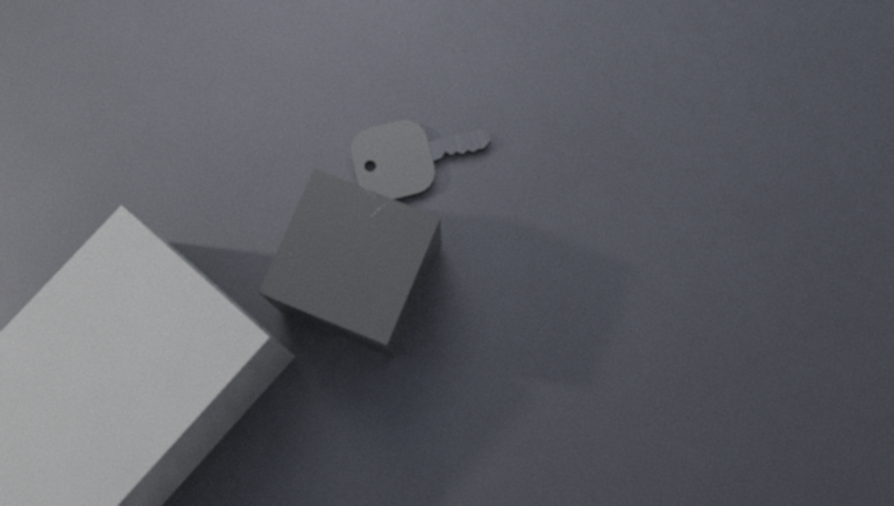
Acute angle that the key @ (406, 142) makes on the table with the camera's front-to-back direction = 78 degrees
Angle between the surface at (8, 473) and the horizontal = 0 degrees
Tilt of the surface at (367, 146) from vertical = 90 degrees
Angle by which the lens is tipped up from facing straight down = 11 degrees
